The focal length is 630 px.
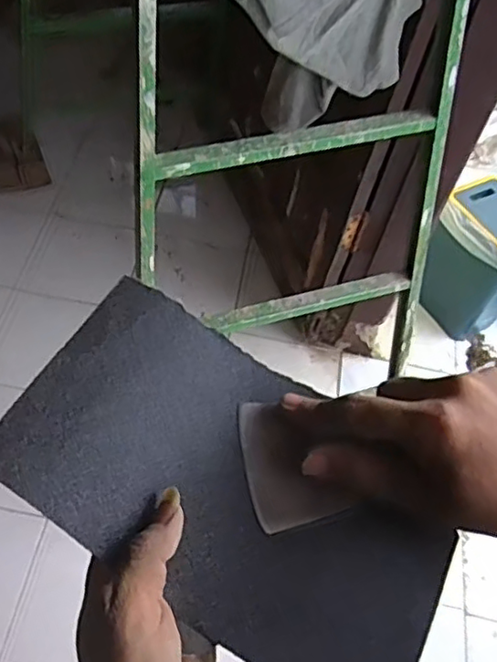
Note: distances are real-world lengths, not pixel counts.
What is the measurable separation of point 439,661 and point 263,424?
1140mm

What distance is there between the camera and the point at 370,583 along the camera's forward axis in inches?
12.08

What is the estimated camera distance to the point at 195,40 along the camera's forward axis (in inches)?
72.31

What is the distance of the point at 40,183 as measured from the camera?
192.2 cm

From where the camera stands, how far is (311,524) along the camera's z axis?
1.036ft

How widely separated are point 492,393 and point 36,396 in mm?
218

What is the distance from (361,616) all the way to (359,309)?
4.272ft

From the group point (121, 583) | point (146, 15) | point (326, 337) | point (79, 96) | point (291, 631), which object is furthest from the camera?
point (79, 96)

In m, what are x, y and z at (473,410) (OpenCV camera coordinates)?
(0.102, 0.037, 0.296)

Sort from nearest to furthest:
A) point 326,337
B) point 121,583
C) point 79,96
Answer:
point 121,583, point 326,337, point 79,96

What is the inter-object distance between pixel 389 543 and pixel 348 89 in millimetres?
815

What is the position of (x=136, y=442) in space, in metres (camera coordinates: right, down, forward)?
(-0.056, 0.055, 0.305)

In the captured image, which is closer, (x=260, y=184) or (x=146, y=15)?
(x=146, y=15)

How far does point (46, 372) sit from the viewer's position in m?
0.298

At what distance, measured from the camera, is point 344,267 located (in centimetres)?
140.9

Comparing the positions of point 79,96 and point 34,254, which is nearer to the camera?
point 34,254

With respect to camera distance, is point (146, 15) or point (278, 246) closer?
point (146, 15)

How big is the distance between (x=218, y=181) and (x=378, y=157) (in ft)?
2.340

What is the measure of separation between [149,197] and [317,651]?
695mm

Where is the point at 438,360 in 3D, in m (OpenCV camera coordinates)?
(0.485, 0.079, 1.667)

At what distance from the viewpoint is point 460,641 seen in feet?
4.195

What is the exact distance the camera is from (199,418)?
329 millimetres

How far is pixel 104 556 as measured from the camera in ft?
0.914
